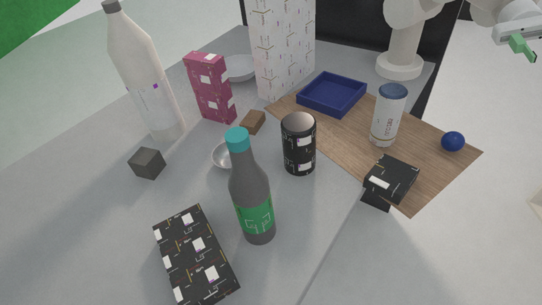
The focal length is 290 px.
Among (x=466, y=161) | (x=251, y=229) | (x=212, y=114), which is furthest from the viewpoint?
(x=212, y=114)

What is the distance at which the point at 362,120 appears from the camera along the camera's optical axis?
0.695m

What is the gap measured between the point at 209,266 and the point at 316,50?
777mm

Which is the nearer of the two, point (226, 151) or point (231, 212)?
point (231, 212)

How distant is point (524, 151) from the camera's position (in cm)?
164.6

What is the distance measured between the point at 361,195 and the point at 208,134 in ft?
1.266

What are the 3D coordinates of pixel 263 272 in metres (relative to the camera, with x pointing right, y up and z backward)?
(-0.012, -0.193, -0.462)

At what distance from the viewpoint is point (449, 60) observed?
2.381 metres

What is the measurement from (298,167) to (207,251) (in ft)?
0.758

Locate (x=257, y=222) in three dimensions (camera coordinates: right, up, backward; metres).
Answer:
(-0.020, -0.108, -0.443)

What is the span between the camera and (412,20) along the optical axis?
67.3cm

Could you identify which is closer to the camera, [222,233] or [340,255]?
[222,233]

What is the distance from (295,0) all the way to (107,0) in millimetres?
393

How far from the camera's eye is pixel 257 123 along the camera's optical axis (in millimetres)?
689

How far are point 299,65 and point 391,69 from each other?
247 millimetres

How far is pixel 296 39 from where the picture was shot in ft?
2.422

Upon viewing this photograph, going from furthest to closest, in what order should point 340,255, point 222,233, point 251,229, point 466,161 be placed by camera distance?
point 340,255, point 466,161, point 222,233, point 251,229

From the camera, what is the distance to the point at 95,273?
0.489 meters

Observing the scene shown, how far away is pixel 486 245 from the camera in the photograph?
4.246 ft

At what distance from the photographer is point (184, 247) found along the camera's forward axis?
1.522 ft

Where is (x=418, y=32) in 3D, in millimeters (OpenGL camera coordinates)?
(370, 300, -723)

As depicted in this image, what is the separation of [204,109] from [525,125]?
2.046 m

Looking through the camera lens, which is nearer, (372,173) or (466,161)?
(372,173)
